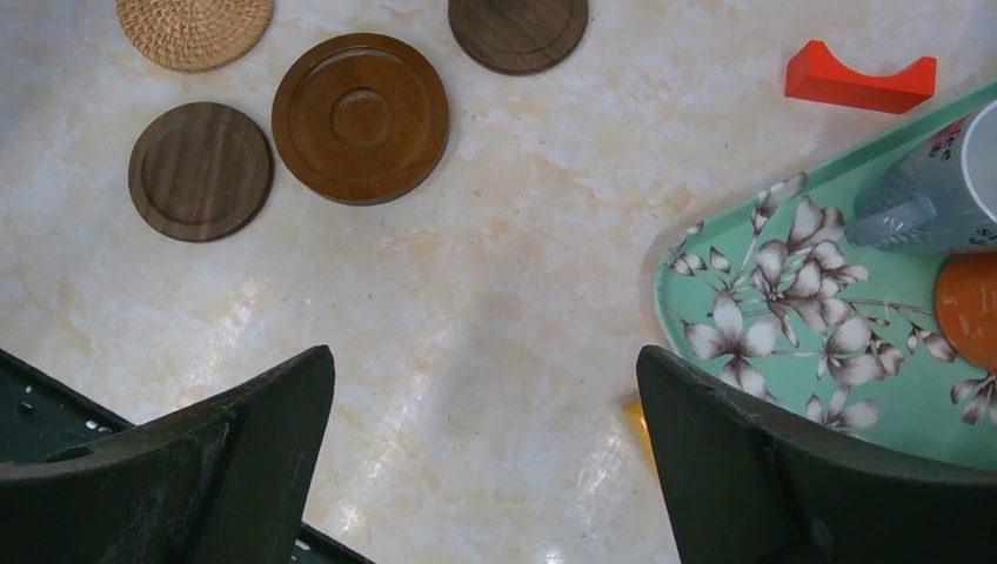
For horizontal centring in the photo, must the brown coaster at (x=202, y=163) travel left or right?
right

Tell me if the blue mug is on the left or right side of the fingertips as seen in the image.
right

Taking the teal tray at (x=801, y=316) as the fixed target, in which direction, right or left, must the brown coaster at (x=202, y=163) travel within the frame?
right

Which vertical direction in the image is the teal tray at (x=801, y=316) from the blue mug? Answer up or down.
down

If the teal tray at (x=801, y=316) were slid to the brown coaster at (x=202, y=163), which way would it move in the image, down or up?
up

